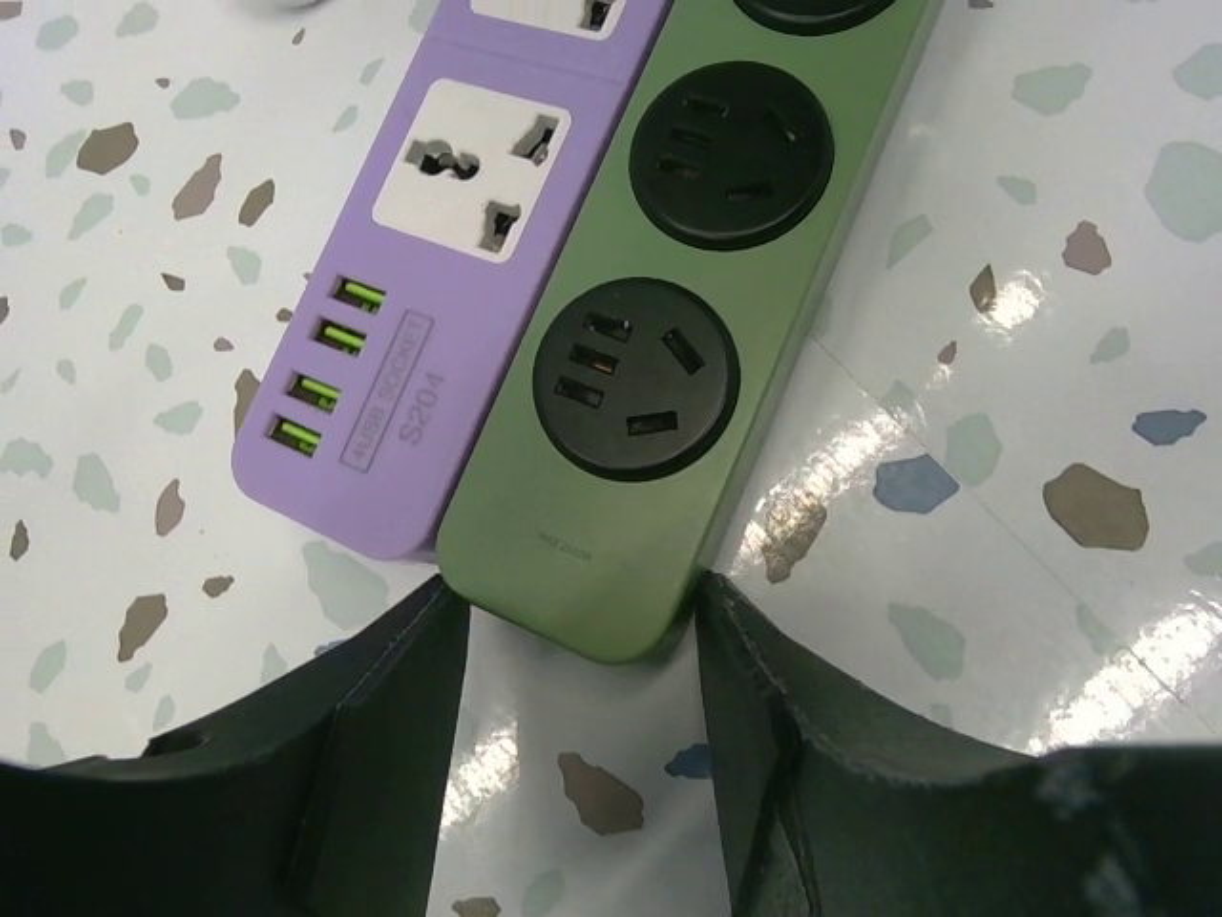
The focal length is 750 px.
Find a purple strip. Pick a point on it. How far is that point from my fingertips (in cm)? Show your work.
Where the fingertips would meet: pixel (582, 587), depth ≈ 14.8 cm
Purple strip: pixel (363, 421), depth ≈ 14.4 cm
Forward = object depth - fingertip depth = 14.4 - 14.8 = -0.4 cm
Right of the fingertips ≈ -4.2 cm
Down from the fingertips ≈ -3.3 cm
Straight-line distance = √(forward² + right² + down²) = √((-0.4)² + (-4.2)² + (-3.3)²) = 5.4 cm
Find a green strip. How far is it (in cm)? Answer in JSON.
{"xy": [571, 535], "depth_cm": 13.0}
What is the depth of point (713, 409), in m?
0.127
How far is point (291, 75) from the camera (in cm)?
20.3
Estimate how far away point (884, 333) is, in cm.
15.3
